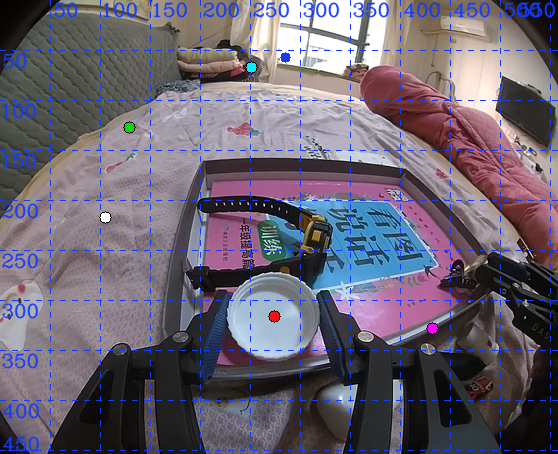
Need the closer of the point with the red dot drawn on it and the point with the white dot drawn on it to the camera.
The nearer one is the point with the red dot drawn on it.

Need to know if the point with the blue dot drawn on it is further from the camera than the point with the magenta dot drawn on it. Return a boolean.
true

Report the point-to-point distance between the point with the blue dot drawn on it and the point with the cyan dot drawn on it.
Straight line: 1.105 m.

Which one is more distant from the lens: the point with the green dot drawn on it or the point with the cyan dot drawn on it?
The point with the cyan dot drawn on it lies farther out.

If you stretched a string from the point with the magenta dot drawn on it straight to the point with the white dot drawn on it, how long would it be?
Around 0.294 m.

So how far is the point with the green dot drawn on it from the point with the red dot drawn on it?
My estimate is 0.557 m.

